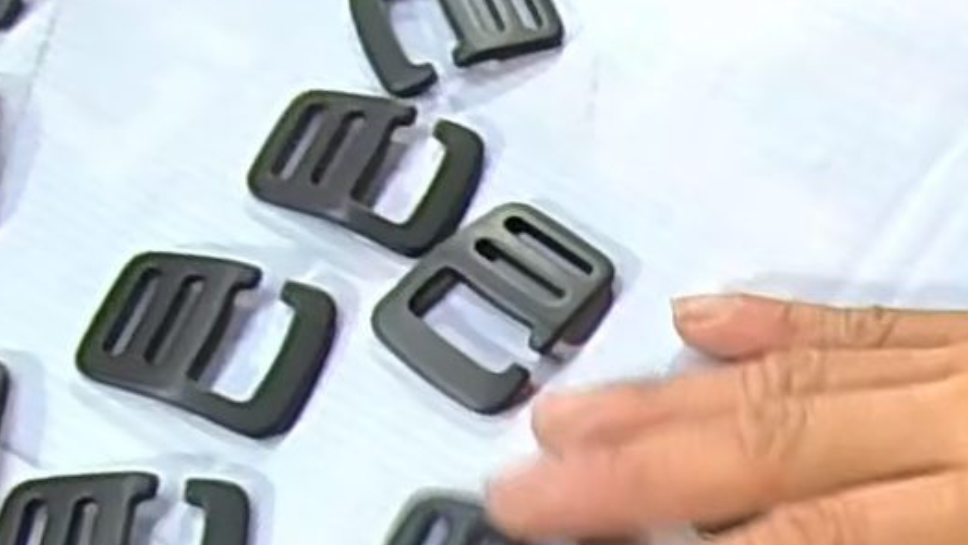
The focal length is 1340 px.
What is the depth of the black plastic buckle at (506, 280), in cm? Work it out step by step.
Opposite edges: (575, 233), (427, 383)
Actual size: about 4.0 cm
Size in pixels = sqrt((575 - 427)^2 + (383 - 233)^2) = 211 px
Depth = focal length * actual size / size in pixels = 1340 * 4.0 / 211 = 25.4 cm
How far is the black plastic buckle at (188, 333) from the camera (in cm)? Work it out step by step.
Opposite edges: (105, 297), (320, 377)
Actual size: about 4.3 cm
Size in pixels = sqrt((320 - 105)^2 + (377 - 297)^2) = 229 px
Depth = focal length * actual size / size in pixels = 1340 * 4.3 / 229 = 25.2 cm
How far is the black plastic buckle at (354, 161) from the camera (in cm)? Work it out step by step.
Opposite edges: (272, 129), (470, 204)
Actual size: about 4.3 cm
Size in pixels = sqrt((470 - 272)^2 + (204 - 129)^2) = 212 px
Depth = focal length * actual size / size in pixels = 1340 * 4.3 / 212 = 27.2 cm
